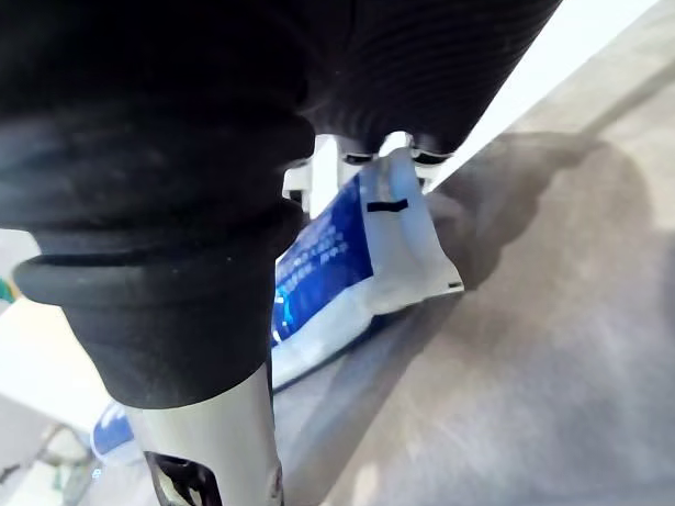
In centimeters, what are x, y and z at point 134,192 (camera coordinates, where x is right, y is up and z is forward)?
(-2.7, 0.8, 4.4)

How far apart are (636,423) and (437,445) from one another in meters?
0.03

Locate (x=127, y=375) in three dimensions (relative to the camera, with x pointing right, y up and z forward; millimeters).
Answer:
(-36, -21, 55)

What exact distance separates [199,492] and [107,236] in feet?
0.18

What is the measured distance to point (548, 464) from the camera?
49 mm

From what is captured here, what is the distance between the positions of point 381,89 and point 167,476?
0.09 m

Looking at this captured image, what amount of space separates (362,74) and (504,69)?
28mm

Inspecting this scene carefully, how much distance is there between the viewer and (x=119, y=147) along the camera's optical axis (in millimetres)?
41

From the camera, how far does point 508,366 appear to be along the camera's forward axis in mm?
61

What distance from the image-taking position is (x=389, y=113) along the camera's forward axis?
0.08 meters

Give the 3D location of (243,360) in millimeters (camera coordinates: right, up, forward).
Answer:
(-18, -20, 61)

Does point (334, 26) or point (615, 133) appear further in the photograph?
point (615, 133)

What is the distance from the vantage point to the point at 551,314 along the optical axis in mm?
60

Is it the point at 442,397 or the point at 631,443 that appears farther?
the point at 442,397

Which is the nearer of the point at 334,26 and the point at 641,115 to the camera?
the point at 334,26

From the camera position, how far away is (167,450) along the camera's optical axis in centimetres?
6.1

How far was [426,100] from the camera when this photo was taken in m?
0.07

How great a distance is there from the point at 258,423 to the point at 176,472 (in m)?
0.02

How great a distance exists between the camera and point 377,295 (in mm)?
93

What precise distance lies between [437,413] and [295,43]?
0.07 m

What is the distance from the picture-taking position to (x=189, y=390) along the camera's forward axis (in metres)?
0.06
